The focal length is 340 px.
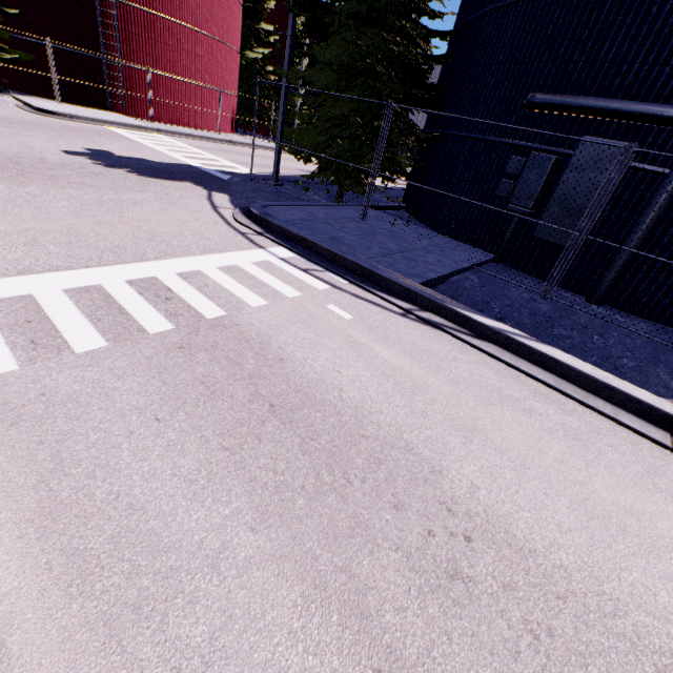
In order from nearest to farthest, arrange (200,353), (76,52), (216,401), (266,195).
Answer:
1. (216,401)
2. (200,353)
3. (266,195)
4. (76,52)

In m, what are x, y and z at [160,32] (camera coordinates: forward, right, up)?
(22.12, -11.58, 20.02)

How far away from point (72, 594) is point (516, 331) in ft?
18.7

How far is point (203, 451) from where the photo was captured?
2.67 metres

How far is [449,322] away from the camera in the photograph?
5.61 m

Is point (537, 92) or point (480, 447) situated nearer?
point (480, 447)

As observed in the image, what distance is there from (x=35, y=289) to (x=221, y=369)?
2.62m

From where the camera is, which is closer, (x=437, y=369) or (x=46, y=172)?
(x=437, y=369)

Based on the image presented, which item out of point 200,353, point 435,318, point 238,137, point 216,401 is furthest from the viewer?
point 238,137

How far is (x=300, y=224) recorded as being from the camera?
26.7 feet

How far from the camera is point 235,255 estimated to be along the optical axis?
6312 millimetres

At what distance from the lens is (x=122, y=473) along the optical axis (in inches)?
93.8

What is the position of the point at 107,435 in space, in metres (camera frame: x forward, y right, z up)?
(2.61, -1.77, -0.77)

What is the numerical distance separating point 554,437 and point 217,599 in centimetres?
363

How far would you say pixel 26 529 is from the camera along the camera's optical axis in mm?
1983

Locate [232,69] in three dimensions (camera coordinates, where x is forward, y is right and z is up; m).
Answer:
(28.12, -8.66, 22.28)

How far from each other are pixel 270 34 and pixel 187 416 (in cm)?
4172

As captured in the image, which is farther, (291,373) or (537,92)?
(537,92)

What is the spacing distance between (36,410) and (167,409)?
943 millimetres

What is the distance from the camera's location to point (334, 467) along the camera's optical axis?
2803 millimetres

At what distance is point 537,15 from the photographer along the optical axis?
326 inches

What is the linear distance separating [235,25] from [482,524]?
36714 mm

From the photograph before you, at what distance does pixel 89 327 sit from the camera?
3.65 m
